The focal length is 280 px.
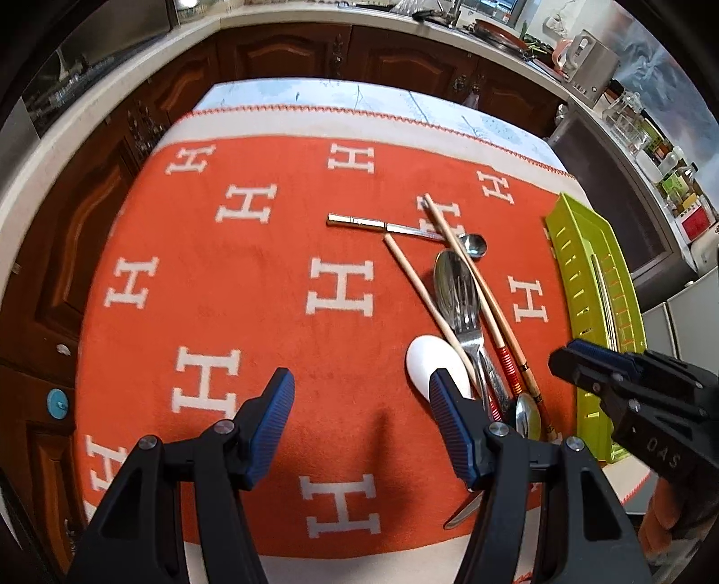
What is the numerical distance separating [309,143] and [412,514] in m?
0.34

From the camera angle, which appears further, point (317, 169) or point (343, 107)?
point (343, 107)

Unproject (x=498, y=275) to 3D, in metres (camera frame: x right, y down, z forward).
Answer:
(0.128, -0.027, 0.229)

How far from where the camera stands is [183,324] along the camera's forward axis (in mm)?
167

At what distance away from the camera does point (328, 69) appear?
550 millimetres

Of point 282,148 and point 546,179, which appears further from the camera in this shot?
point 546,179

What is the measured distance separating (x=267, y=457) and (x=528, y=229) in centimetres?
32.5

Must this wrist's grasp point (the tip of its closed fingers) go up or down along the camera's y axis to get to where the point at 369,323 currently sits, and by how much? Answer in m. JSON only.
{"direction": "up", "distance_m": 0.022}

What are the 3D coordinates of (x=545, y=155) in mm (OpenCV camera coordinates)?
(364, -290, 388)

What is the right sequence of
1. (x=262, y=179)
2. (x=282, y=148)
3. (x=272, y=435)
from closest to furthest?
(x=272, y=435) < (x=262, y=179) < (x=282, y=148)

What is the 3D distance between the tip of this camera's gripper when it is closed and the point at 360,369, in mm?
47

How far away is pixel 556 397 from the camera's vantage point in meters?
0.19

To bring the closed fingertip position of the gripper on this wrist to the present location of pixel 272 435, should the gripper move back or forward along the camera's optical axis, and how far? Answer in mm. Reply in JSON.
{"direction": "back", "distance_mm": 43}

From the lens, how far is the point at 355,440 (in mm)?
159

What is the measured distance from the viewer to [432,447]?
16.3 cm

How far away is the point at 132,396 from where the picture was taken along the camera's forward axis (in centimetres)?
13.9

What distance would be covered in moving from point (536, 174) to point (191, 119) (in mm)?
508

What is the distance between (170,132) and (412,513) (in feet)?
1.56

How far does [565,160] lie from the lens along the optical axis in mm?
626

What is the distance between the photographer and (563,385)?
7.78 inches

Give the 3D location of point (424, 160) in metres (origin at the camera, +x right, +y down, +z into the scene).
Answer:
(0.076, -0.164, 0.276)

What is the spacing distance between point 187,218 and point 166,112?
15.80 inches

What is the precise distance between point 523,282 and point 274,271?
223 mm

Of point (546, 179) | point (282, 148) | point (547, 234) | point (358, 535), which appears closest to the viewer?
point (358, 535)

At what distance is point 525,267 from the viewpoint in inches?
9.48

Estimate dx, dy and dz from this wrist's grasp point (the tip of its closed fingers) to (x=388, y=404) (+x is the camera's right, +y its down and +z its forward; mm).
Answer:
(20, 30, 40)

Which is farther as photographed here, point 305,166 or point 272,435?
point 305,166
